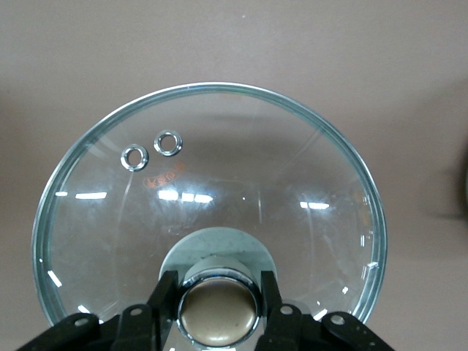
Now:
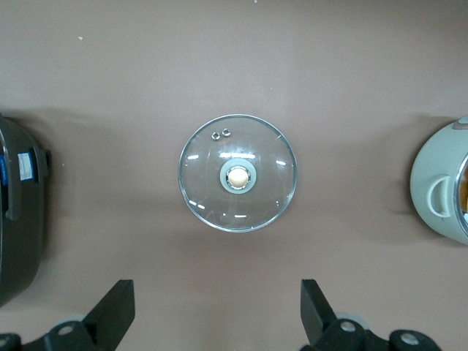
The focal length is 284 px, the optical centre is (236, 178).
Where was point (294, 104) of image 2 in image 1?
[283, 44]
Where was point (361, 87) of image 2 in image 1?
[403, 9]
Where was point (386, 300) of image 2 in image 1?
[410, 331]
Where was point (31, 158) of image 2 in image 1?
out of view
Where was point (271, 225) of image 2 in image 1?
hidden
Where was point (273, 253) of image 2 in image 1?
hidden
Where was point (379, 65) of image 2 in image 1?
out of view
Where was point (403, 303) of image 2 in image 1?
[435, 335]
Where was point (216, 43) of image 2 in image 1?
out of view
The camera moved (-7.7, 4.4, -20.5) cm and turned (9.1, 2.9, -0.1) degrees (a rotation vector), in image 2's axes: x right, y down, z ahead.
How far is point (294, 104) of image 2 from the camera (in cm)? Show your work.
In image 1: (283, 44)
Lens distortion: small
With the camera's turn undone = (283, 44) rotated by (-9.1, -2.9, 0.1) degrees = (266, 96)
Disparity in x = 266 - 294 = -28 px
Pixels from centre = 266 - 236 = 30 px
Depth = (focal length * move right - pixels from centre * move ahead) / disparity = (284 * (-7.7) - 30 * (-20.5)) / (-28) = (-2186.8 - (-615)) / (-28) = -1571.8 / (-28) = 56.1 cm
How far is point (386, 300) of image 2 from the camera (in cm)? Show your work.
In image 1: (410, 331)
Lens distortion: small
With the camera's turn undone = (410, 331) rotated by (-9.1, -2.9, 0.1) degrees = (407, 389)
Disparity in y = 389 - 300 = 89 px
Pixels from centre = 389 - 178 = 211 px
Depth = (focal length * move down - pixels from centre * move ahead) / disparity = (284 * 4.4 - 211 * (-20.5)) / 89 = (1249.6 - (-4325.5)) / 89 = 5575.1 / 89 = 62.6 cm
